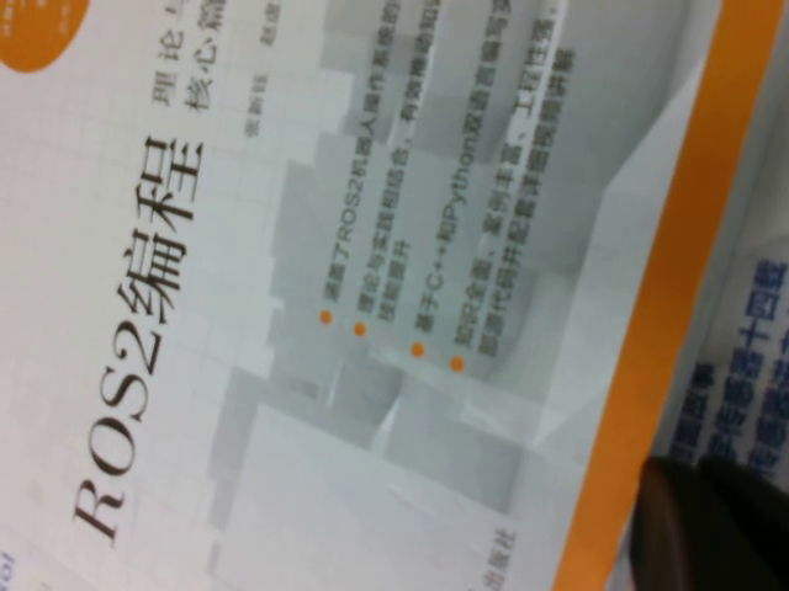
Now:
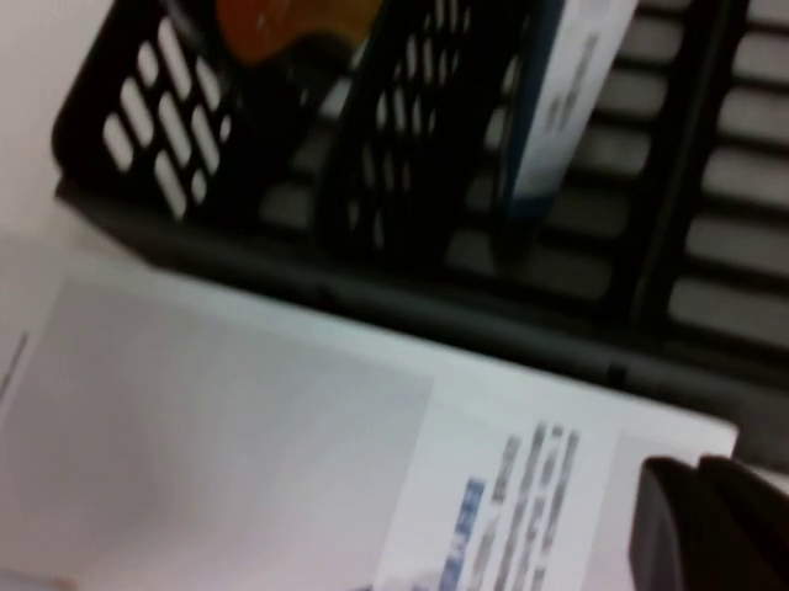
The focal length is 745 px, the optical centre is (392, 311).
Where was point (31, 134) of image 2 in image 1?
out of view
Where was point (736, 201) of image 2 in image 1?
out of view
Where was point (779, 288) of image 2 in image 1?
out of view
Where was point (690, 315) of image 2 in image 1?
out of view
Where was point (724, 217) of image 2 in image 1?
out of view
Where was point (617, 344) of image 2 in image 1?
out of view
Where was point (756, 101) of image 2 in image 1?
out of view
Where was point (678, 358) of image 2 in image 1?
out of view
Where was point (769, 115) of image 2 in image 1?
out of view
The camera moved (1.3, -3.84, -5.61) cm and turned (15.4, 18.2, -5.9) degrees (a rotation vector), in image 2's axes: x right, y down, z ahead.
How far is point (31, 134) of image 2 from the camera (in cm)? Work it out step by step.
In image 1: out of view, so can't triangulate
Depth ≈ 33.7 cm
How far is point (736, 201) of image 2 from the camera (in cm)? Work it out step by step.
In image 1: out of view, so can't triangulate
Depth ≈ 25.8 cm
